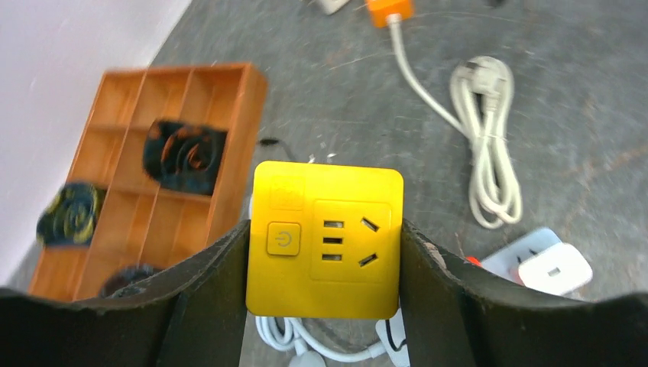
What's the grasp width for the yellow cube plug adapter near (327,208) in centimeters? No need to be exact. Tell me briefly.
=> Looks like 6cm.
Estimate how far the wooden tray near (158,225) lies from the yellow cube plug adapter near (327,208) in the physical scene. Use centimeters. No need to be exact. Tell me briefly.
=> About 35cm, straight-line.
